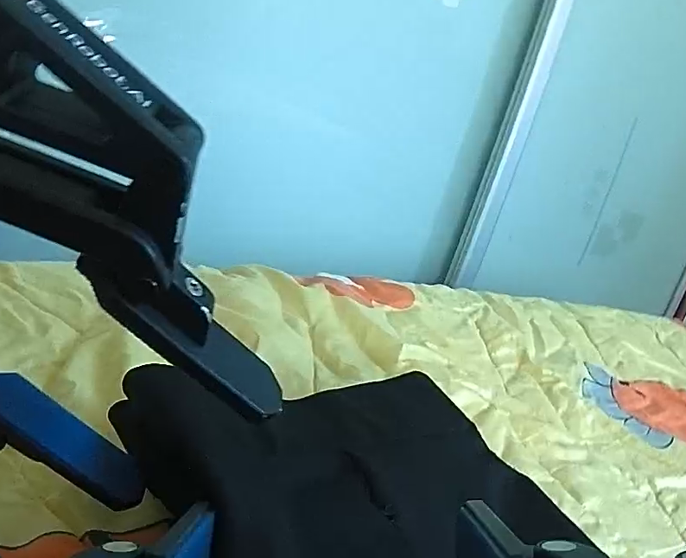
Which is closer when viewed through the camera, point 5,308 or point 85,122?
point 85,122

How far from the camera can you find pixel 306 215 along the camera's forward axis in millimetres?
864

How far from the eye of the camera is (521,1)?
87.2cm

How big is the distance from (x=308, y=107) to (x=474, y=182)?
313 millimetres

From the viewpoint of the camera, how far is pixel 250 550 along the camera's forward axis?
15.7cm

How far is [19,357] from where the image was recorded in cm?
24.0

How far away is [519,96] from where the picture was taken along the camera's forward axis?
2.968 feet

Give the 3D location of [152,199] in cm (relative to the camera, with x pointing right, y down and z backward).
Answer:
(-3.6, -1.6, -12.0)

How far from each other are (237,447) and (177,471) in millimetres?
21

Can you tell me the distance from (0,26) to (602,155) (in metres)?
1.109

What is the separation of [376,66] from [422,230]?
270 millimetres

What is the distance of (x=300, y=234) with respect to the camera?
2.869ft

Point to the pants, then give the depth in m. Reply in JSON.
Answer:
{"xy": [349, 521], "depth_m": 0.188}

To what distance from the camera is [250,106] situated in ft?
2.486

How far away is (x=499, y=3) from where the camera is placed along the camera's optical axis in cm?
85.6

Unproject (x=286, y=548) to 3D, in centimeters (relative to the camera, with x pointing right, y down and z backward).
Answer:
(-1.6, 7.3, -16.6)

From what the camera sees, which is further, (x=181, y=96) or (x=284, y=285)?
(x=181, y=96)

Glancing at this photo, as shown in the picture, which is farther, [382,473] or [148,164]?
[382,473]
